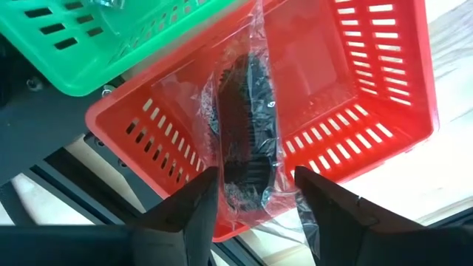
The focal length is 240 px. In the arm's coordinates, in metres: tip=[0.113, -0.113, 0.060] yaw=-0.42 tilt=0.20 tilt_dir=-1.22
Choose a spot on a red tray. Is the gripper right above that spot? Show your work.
Red tray: at (370, 96)
Where the gripper would land: (260, 177)
Gap right in the picture ~ 0.090 m
Gap up in the picture ~ 0.015 m
Picture right, in the arm's axes = (cos(yaw), sin(yaw)) = (cos(-0.42), sin(-0.42)) = (0.913, -0.408)
Picture up, in the arm's axes = (-sin(yaw), cos(yaw)) = (0.408, 0.913)
Move = gap right * picture right + gap up * picture up = 0.090 * (0.913, -0.408) + 0.015 * (0.408, 0.913) = (0.088, -0.023) m
New position = tip + move = (0.113, -0.113) + (0.088, -0.023) = (0.201, -0.136) m
Length of the move = sqrt(0.088**2 + (-0.023)**2) = 0.091 m
Lined up (within 0.02 m)? 0.091 >= 0.02, so no
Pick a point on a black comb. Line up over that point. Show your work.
Black comb: at (247, 126)
Where the gripper would land: (260, 177)
Gap right in the picture ~ -0.007 m
Gap up in the picture ~ 0.030 m
Picture right, in the arm's axes = (cos(yaw), sin(yaw)) = (cos(-0.42), sin(-0.42)) = (0.913, -0.408)
Picture up, in the arm's axes = (-sin(yaw), cos(yaw)) = (0.408, 0.913)
Move = gap right * picture right + gap up * picture up = -0.007 * (0.913, -0.408) + 0.030 * (0.408, 0.913) = (0.006, 0.030) m
New position = tip + move = (0.113, -0.113) + (0.006, 0.030) = (0.119, -0.083) m
Length of the move = sqrt(0.006**2 + 0.030**2) = 0.031 m
Lined up before moving (within 0.02 m)? 0.031 >= 0.02, so no
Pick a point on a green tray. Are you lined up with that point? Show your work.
Green tray: at (89, 51)
Where the gripper would land: (260, 177)
Gap right in the picture ~ -0.077 m
Gap up in the picture ~ 0.051 m
Picture right, in the arm's axes = (cos(yaw), sin(yaw)) = (cos(-0.42), sin(-0.42)) = (0.913, -0.408)
Picture up, in the arm's axes = (-sin(yaw), cos(yaw)) = (0.408, 0.913)
Move = gap right * picture right + gap up * picture up = -0.077 * (0.913, -0.408) + 0.051 * (0.408, 0.913) = (-0.049, 0.078) m
New position = tip + move = (0.113, -0.113) + (-0.049, 0.078) = (0.064, -0.035) m
Length of the move = sqrt((-0.049)**2 + 0.078**2) = 0.092 m
Lined up (within 0.02 m)? 0.092 >= 0.02, so no
